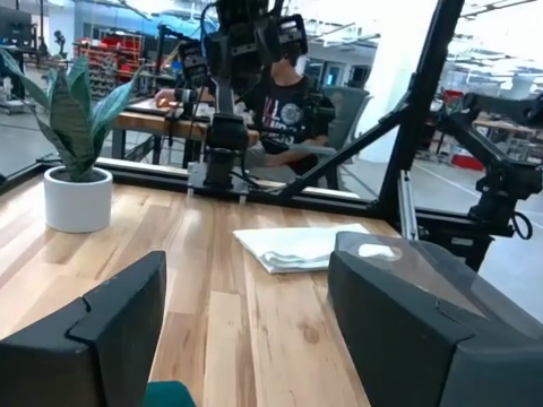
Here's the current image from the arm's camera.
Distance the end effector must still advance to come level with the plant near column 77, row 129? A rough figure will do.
About 15 inches.
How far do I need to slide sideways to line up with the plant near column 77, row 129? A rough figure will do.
8 inches to the left.
